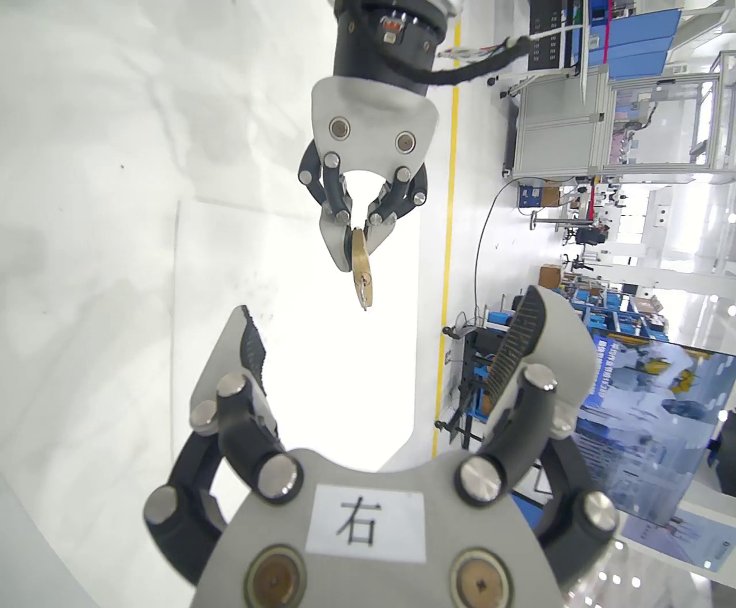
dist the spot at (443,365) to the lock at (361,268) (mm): 2666
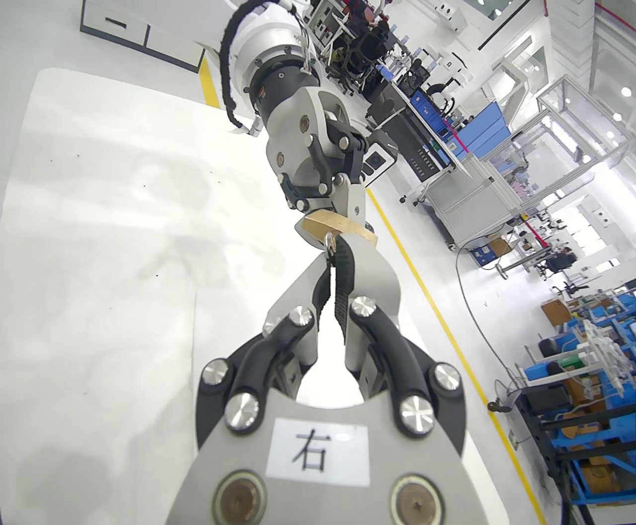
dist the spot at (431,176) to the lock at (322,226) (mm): 3197
